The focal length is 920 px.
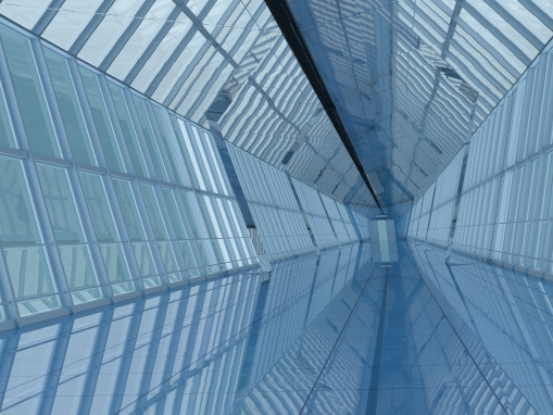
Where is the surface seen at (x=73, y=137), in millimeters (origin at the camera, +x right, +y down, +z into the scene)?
(-7187, -2359, 32955)

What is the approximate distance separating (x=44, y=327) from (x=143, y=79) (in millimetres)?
9607

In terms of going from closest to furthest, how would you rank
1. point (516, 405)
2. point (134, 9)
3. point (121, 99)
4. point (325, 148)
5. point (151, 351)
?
point (516, 405), point (151, 351), point (134, 9), point (325, 148), point (121, 99)

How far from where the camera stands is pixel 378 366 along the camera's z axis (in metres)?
6.89

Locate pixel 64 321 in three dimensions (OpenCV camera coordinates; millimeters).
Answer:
(-2688, 1385, 12346)

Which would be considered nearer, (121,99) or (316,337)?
(316,337)

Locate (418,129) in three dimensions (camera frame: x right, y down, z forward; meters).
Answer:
(4.66, -2.55, 31.19)

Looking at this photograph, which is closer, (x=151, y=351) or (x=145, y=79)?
(x=151, y=351)

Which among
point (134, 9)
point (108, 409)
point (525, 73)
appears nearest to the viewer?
point (108, 409)

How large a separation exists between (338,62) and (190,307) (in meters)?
4.84

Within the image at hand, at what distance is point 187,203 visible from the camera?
39.4 meters

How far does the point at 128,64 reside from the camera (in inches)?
710

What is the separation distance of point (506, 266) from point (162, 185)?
789cm

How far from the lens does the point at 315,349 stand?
8072mm

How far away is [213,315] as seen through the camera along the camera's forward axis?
39.7 ft

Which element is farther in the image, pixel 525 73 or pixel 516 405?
pixel 525 73

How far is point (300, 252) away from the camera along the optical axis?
4501cm

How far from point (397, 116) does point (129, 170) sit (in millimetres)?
8993

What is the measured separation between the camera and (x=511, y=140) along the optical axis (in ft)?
81.3

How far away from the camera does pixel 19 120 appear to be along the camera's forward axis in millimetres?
13824

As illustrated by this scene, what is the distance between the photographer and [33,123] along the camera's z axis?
33036 millimetres

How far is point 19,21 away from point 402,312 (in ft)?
24.8

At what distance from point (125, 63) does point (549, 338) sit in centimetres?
1165
